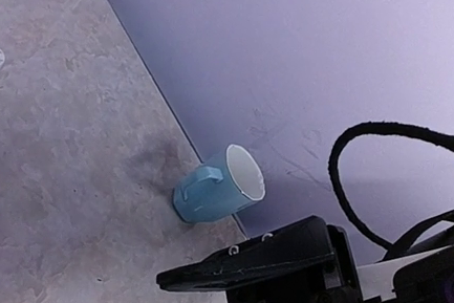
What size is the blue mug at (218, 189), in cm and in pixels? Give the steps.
Physical span ~ 12.6 cm
Endpoints: (180, 215), (256, 165)
Apparent span = sqrt((256 - 180)**2 + (215 - 165)**2) = 91 px
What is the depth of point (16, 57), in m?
0.42
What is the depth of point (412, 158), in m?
0.54
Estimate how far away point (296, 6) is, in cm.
58.5
